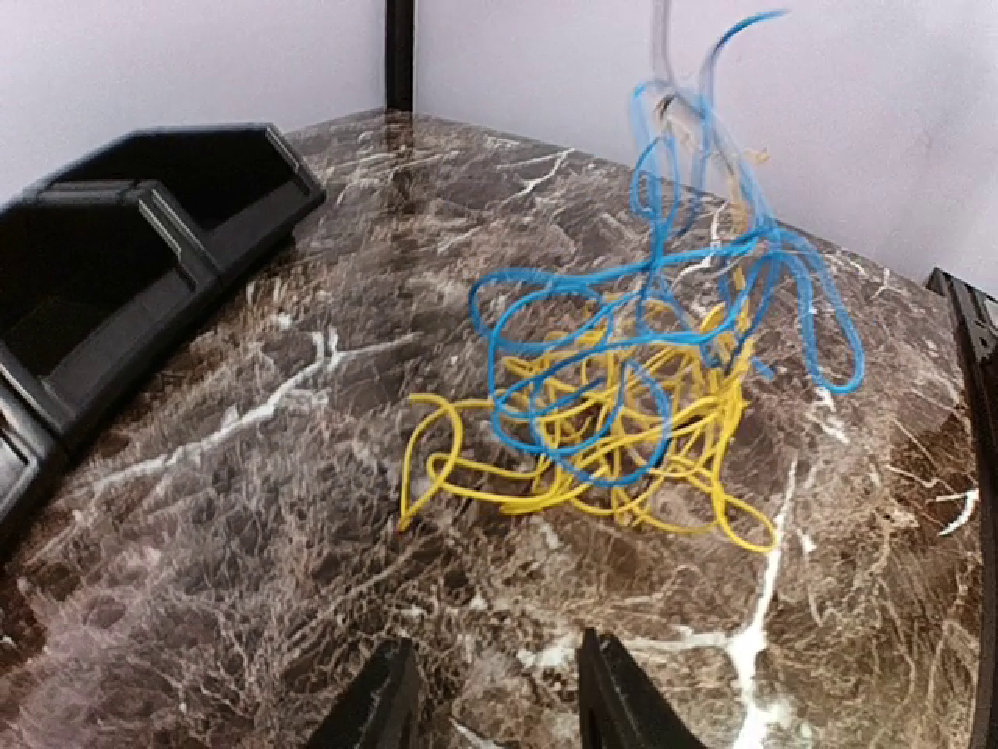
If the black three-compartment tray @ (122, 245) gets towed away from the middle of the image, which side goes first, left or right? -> left
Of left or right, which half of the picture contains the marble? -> left
